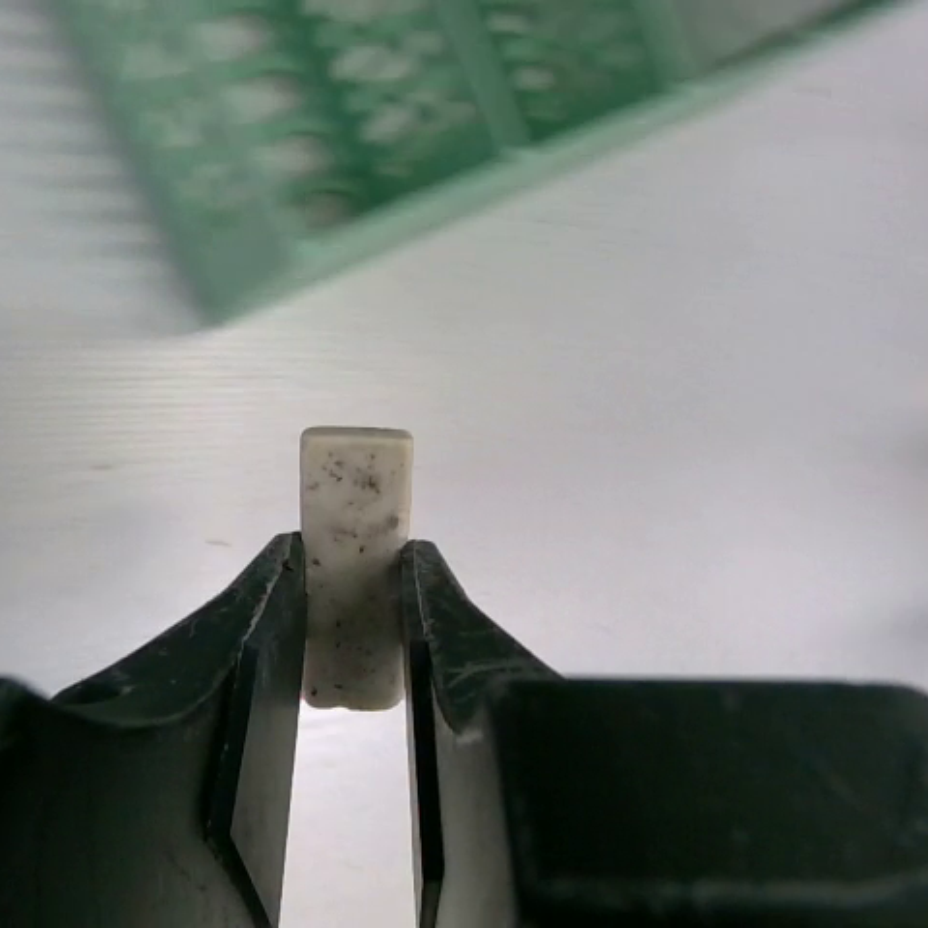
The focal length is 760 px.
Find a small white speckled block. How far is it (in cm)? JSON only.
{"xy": [354, 532], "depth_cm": 14.0}
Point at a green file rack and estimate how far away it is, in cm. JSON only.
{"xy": [360, 136], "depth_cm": 28.9}
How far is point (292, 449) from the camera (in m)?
0.282
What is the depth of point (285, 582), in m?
0.117
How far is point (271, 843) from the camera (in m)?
0.104
